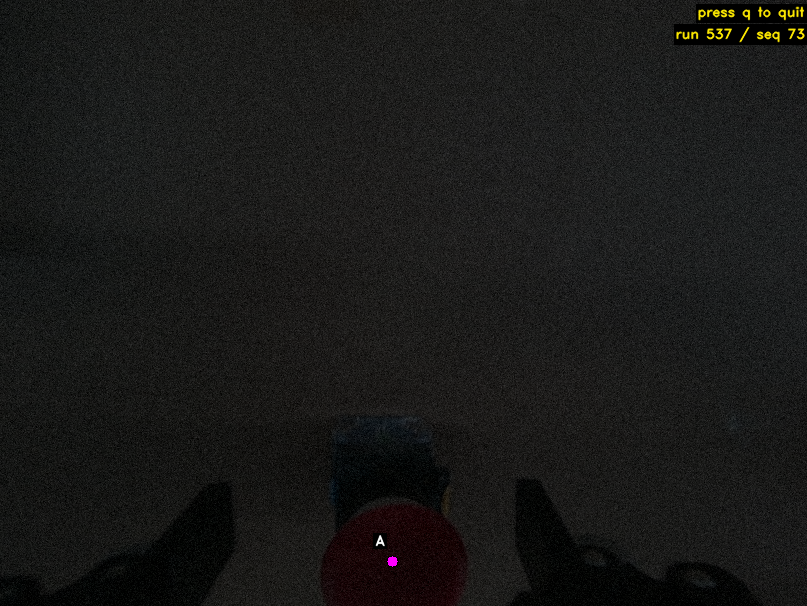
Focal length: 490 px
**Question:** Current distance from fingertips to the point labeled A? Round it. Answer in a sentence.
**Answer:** From the end effector fingertips to the point labeled A it is 4 cm.

